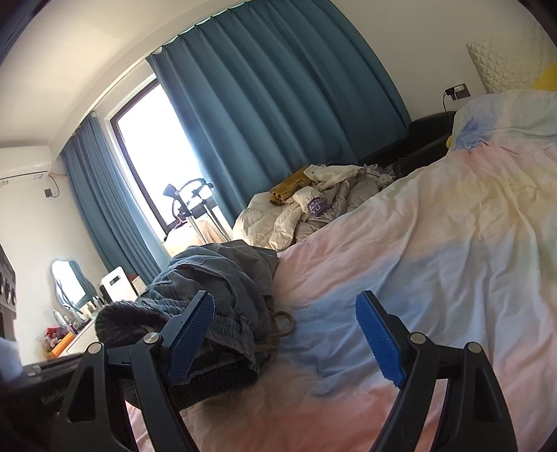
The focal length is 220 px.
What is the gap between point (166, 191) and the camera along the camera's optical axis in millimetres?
1258

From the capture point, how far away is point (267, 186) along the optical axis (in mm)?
1589

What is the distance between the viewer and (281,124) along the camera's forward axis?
147.2cm

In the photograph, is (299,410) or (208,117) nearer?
(299,410)

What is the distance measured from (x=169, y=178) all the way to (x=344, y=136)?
1.456 m

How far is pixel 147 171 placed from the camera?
168.1cm

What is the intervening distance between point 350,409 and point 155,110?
2.207 metres

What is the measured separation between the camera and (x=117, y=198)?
151.6 cm

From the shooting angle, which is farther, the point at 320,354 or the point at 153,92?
the point at 153,92

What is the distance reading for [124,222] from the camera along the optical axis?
5.130 ft

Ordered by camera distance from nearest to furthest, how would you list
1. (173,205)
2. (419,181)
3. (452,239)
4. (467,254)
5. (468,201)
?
(467,254)
(452,239)
(468,201)
(419,181)
(173,205)

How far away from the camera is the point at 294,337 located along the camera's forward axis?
0.342 meters

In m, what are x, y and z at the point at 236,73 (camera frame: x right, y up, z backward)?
(-0.327, 1.172, -1.372)

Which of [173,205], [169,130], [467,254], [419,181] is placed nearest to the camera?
[467,254]

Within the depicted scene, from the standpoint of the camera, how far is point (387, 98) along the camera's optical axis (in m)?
1.443

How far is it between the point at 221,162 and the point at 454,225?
1459mm

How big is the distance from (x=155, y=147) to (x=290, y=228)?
1435 mm

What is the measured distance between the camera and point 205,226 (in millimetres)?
1514

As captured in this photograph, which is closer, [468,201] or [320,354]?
[320,354]

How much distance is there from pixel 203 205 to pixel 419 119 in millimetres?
1700

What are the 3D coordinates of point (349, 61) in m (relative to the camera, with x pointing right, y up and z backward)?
(0.565, 1.346, -1.355)

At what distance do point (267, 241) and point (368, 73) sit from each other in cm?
157.2

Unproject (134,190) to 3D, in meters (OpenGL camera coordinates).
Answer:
(-1.273, 0.325, -1.635)
